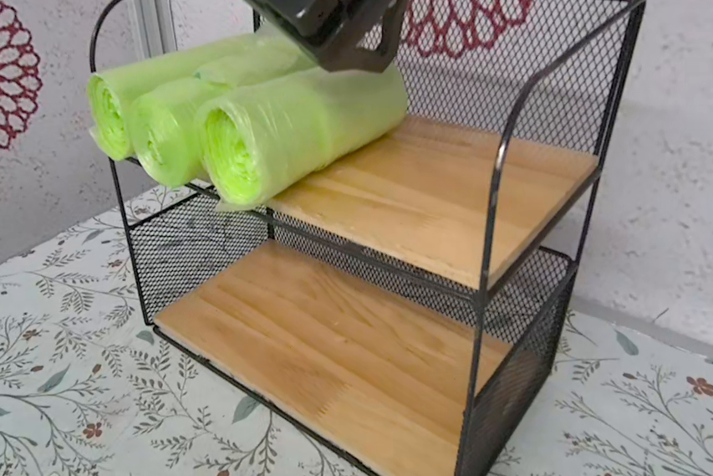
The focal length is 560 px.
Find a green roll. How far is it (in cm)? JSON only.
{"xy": [287, 125], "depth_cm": 30.2}
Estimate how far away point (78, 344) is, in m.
0.497
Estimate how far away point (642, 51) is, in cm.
43.6
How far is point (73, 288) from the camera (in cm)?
56.3
